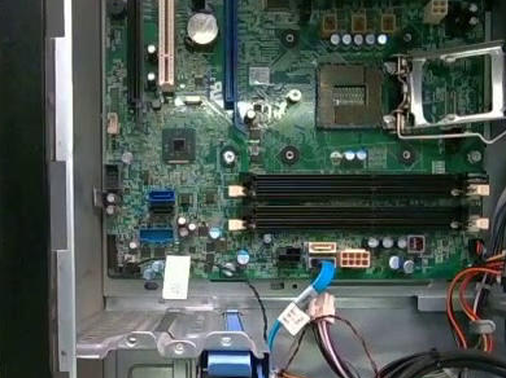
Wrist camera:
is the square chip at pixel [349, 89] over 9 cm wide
nope
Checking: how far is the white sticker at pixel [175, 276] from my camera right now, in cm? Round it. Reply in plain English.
In camera coordinates, the white sticker at pixel [175, 276] has a depth of 28 cm.
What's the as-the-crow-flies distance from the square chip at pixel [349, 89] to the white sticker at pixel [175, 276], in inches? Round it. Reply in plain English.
The white sticker at pixel [175, 276] lies at a distance from the square chip at pixel [349, 89] of about 7 in.
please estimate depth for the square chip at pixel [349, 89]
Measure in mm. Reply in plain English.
From where the picture was taken, the square chip at pixel [349, 89] is about 327 mm away.
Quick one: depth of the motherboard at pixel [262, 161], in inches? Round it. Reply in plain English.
In camera coordinates, the motherboard at pixel [262, 161] has a depth of 13 in.
